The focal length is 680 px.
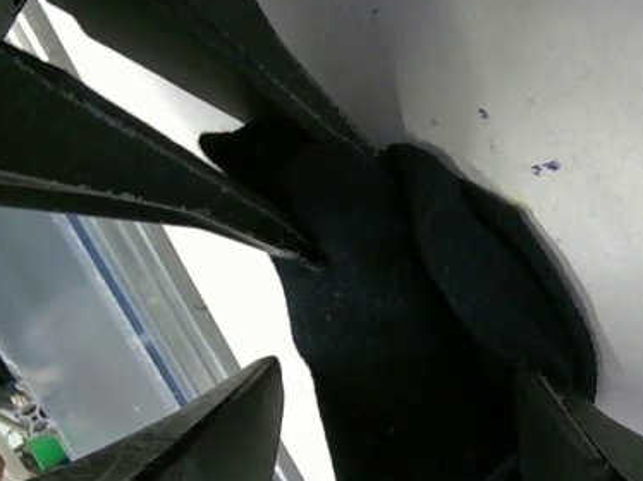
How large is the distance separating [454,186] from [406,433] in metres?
0.052

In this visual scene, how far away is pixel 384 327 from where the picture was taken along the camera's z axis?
13.6 centimetres

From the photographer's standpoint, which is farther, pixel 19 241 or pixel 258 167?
pixel 19 241

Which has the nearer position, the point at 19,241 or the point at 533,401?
the point at 533,401

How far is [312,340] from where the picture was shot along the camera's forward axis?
14.5cm

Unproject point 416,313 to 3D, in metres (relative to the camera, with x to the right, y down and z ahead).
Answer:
(0.019, 0.015, 0.135)

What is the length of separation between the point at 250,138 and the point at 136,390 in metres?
0.310

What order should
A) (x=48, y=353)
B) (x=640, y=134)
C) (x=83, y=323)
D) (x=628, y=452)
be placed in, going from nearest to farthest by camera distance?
(x=628, y=452) → (x=640, y=134) → (x=83, y=323) → (x=48, y=353)

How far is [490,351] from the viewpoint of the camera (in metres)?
0.131

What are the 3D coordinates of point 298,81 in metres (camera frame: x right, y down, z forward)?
(-0.004, -0.028, 0.123)

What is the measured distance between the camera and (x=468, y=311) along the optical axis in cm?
13.2

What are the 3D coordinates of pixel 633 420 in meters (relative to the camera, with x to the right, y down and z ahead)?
(0.065, 0.038, 0.132)

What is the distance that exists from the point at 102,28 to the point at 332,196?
52 millimetres

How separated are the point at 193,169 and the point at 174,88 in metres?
0.108

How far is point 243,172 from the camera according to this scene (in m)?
0.134

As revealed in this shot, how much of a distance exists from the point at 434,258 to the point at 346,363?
0.029 meters

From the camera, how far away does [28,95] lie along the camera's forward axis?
94mm

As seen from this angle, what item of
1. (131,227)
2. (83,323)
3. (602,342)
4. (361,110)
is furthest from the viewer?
(83,323)

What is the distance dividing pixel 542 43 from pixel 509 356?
59 millimetres

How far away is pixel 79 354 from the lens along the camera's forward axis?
0.475 m

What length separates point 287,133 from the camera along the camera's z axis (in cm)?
13.3

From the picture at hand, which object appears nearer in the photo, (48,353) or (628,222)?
(628,222)

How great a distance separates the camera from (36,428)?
74.5cm
